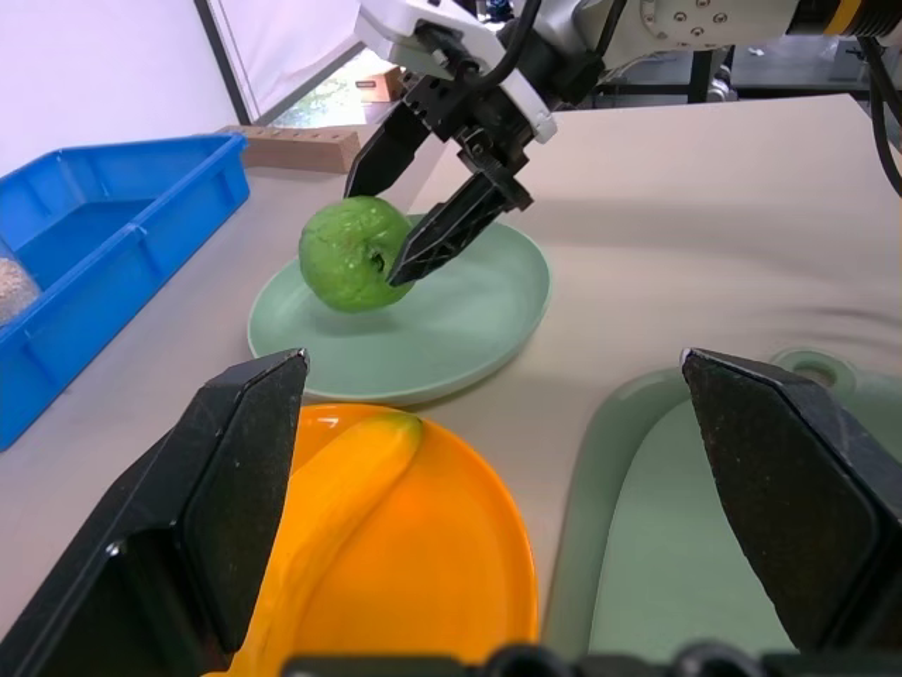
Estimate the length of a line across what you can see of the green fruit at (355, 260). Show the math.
True size ≈ 6.5 cm
Edge pixels: (355, 198), (355, 312)
Size in pixels = 312 - 198 = 114 px
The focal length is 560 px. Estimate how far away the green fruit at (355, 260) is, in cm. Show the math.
Distance = focal length × true size / size in pixels = 560 × 6.5 / 114 = 31.9 cm
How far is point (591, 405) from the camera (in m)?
0.288
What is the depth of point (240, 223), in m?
0.543
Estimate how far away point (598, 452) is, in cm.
26.2
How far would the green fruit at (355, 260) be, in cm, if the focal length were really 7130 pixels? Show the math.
Distance = focal length × true size / size in pixels = 7130 × 6.5 / 114 = 406.5 cm
